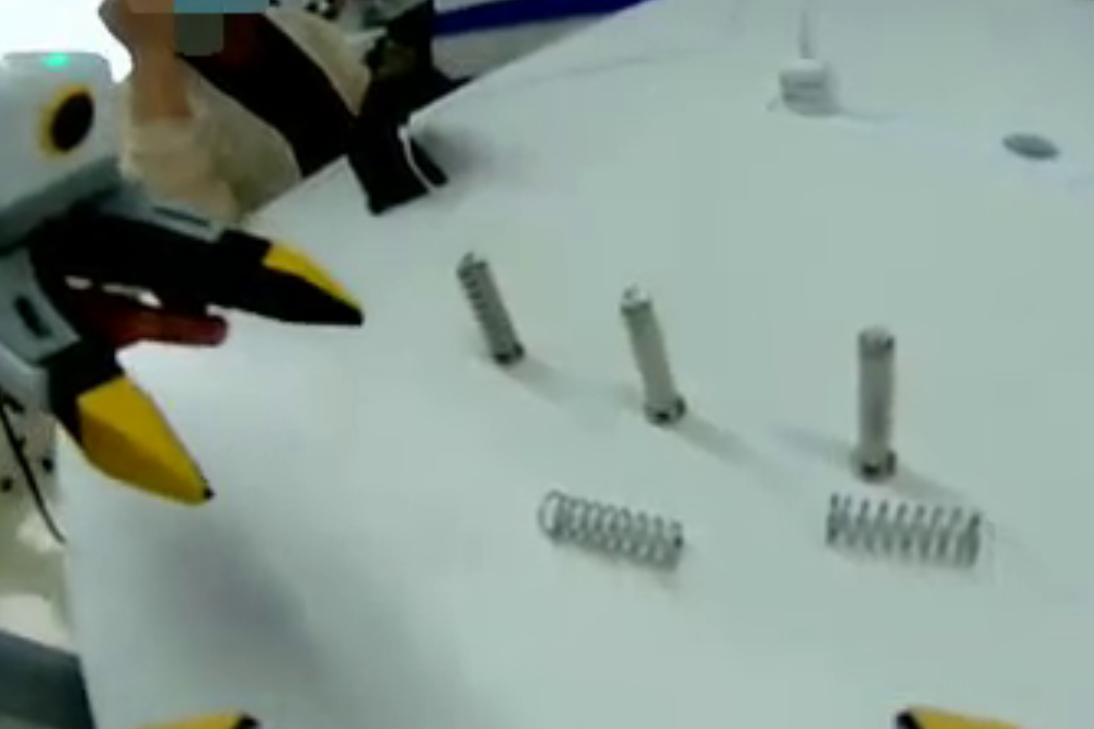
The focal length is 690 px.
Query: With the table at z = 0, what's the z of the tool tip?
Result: To bring its tips level with the table, the hand must descend 2.6 inches.
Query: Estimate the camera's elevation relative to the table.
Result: The camera is 7.6 inches above the table.
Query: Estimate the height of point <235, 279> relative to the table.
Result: Measured up from the table, point <235, 279> is at 4.3 inches.
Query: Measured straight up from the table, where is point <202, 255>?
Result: Point <202, 255> is 4.8 inches above the table.
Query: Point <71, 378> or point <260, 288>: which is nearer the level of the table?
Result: Of point <71, 378> and point <260, 288>, point <260, 288> is lower.
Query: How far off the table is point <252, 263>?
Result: Point <252, 263> is 4.3 inches above the table.
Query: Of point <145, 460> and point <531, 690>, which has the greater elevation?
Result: Of point <145, 460> and point <531, 690>, point <145, 460> is higher.
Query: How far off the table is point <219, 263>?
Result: Measured up from the table, point <219, 263> is at 4.6 inches.
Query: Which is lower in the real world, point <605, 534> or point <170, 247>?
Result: The one that's lower is point <605, 534>.
